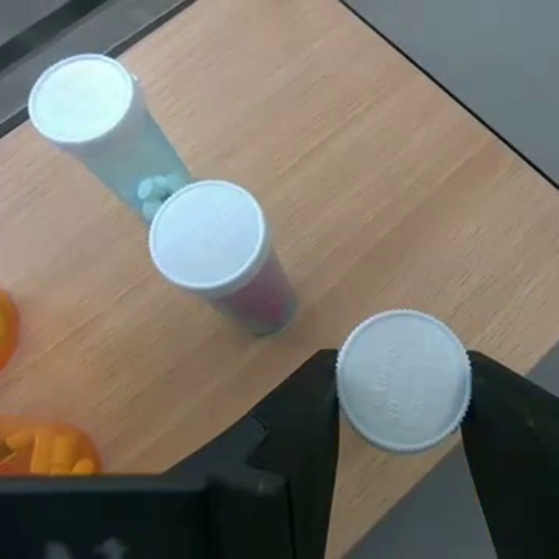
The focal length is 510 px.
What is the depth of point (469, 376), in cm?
9.5
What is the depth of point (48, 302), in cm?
17.2
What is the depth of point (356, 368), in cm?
9.6
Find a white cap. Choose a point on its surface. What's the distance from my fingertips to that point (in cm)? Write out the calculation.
Where the fingertips would meet: pixel (400, 372), depth ≈ 11.0 cm
White cap: pixel (402, 364), depth ≈ 9.5 cm
Forward = object depth − fingertip depth = 9.5 − 11.0 = -1.5 cm
Right of the fingertips ≈ -0.1 cm
Down from the fingertips ≈ -0.4 cm
Straight-line distance = √(forward² + right² + down²) = √((-1.5)² + (-0.1)² + (-0.4)²) = 1.6 cm
